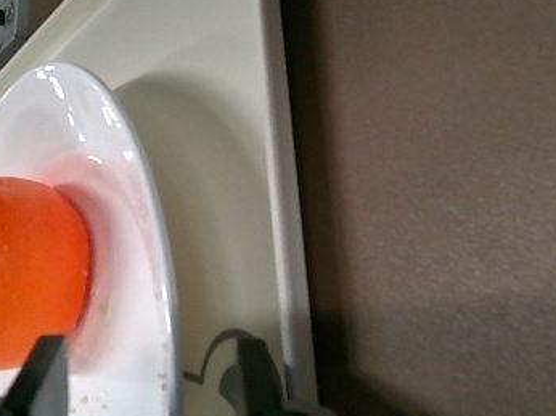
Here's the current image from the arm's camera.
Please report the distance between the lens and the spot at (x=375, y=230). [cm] That's 14.7 cm.
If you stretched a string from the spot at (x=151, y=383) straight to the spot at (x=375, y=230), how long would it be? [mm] approx 87 mm
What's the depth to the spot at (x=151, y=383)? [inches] It's 7.4 in away.
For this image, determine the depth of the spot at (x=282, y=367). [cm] The camera is 16.3 cm from the spot at (x=282, y=367).
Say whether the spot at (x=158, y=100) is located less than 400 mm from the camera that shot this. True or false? True
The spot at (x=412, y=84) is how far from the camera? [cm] It's roughly 14.2 cm from the lens.
